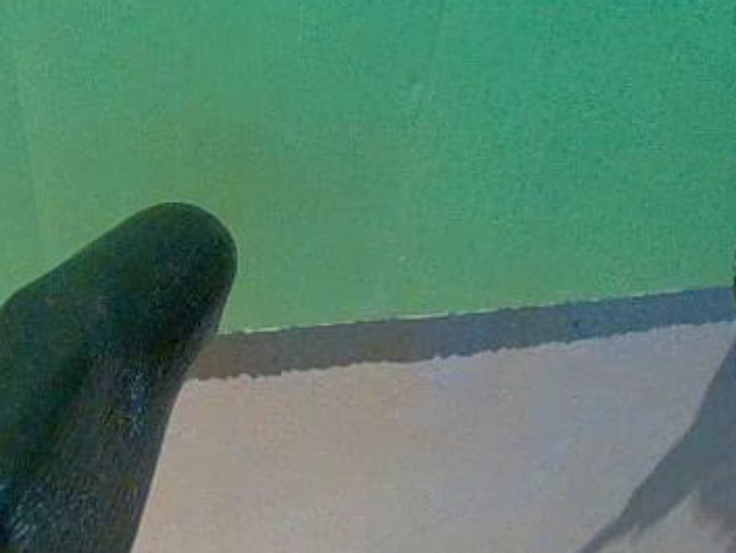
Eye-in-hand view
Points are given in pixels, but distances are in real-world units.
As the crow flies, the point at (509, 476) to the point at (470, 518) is 36 mm.
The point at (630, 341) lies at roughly 316 mm from the camera.
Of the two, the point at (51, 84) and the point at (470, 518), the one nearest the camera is the point at (51, 84).
